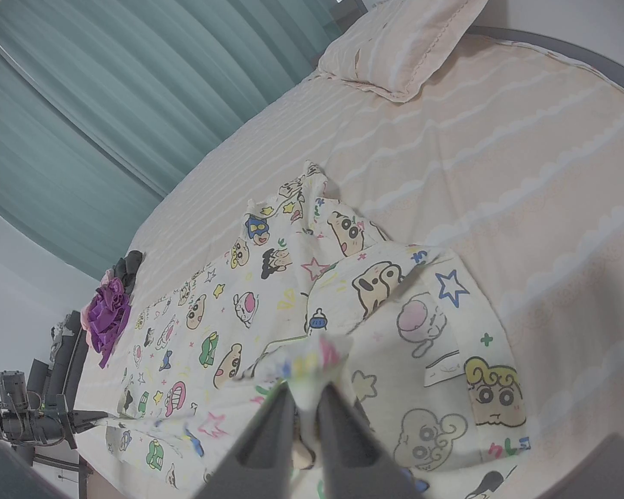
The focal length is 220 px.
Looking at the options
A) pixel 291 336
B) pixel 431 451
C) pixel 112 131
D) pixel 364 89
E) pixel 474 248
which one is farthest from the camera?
pixel 112 131

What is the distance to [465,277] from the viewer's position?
13.1 cm

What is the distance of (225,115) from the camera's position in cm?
125.7

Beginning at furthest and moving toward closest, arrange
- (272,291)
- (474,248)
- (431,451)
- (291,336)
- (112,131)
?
(112,131)
(272,291)
(291,336)
(474,248)
(431,451)

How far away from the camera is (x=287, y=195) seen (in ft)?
1.111

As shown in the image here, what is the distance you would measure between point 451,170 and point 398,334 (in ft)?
0.587

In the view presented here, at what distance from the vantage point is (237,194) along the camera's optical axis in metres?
0.487

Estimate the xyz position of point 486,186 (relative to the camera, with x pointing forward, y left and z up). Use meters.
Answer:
(0.179, -0.167, 0.062)

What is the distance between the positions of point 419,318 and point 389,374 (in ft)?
0.148

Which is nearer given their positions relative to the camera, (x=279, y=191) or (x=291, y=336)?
(x=291, y=336)

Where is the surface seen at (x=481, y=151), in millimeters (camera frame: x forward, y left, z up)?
(202, -187, 111)

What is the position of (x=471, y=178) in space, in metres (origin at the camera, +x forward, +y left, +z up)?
(0.192, -0.160, 0.073)

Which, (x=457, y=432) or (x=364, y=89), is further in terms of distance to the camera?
(x=364, y=89)

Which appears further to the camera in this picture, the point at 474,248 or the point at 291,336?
the point at 291,336

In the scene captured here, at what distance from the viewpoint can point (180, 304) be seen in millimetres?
358

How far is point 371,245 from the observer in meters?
0.200

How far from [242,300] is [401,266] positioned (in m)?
0.198

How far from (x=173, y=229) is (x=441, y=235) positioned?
2.537ft

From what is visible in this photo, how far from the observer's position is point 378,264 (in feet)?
0.542

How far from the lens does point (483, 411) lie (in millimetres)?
90

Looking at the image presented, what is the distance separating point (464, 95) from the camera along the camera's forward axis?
0.268 m

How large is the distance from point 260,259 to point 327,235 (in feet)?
0.334

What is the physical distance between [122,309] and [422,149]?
884 mm
